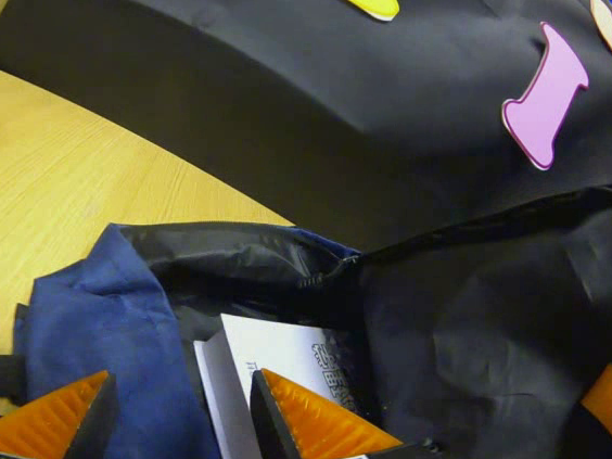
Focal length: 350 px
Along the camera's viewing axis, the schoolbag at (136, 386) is 137 mm out.
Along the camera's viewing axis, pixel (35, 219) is 188 mm out.
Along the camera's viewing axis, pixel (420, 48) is 399 mm out.
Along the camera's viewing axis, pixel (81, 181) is 256 mm out.
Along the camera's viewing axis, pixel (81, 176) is 262 mm out.
